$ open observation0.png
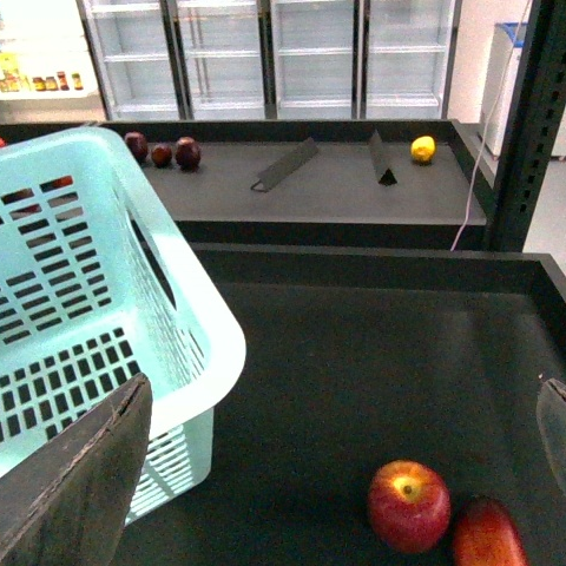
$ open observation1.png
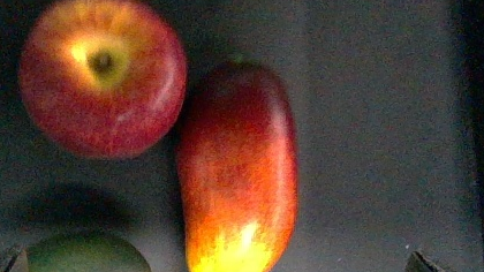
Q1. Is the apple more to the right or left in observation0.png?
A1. right

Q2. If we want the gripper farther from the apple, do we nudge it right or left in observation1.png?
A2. right

